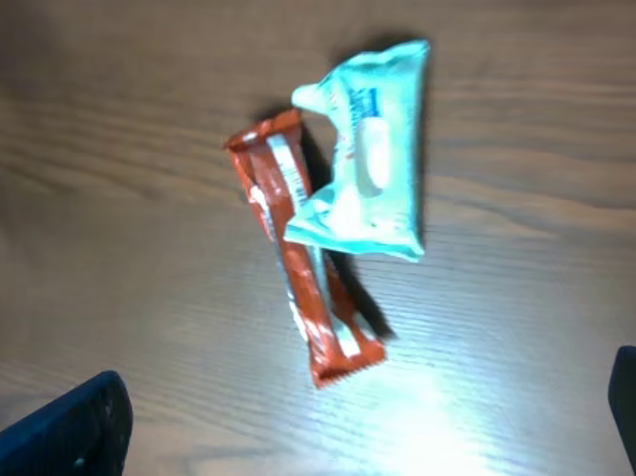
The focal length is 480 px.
[INFO] side shift to align with the packet near [345, 347]: left 7 millimeters
[INFO] TCP to the packet near [345, 347] along tool axis: 166 millimeters
